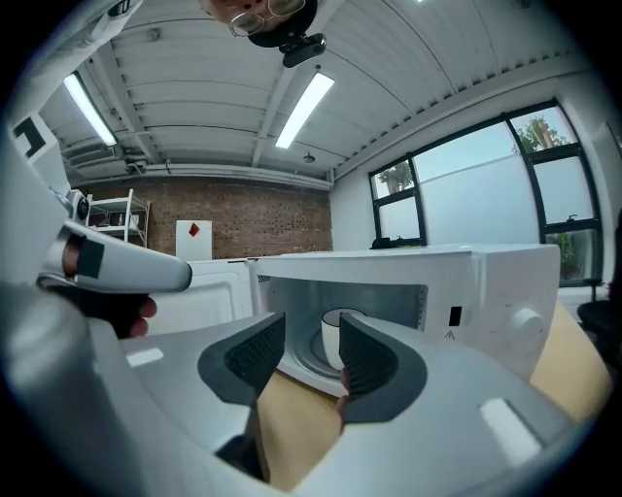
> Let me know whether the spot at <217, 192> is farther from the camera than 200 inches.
No.
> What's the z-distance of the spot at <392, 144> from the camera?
The spot at <392, 144> sits about 189.2 centimetres away.
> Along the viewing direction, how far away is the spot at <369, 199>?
I'd estimate 255.6 centimetres.
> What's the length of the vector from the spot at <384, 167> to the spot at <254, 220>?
It's about 262.2 centimetres.
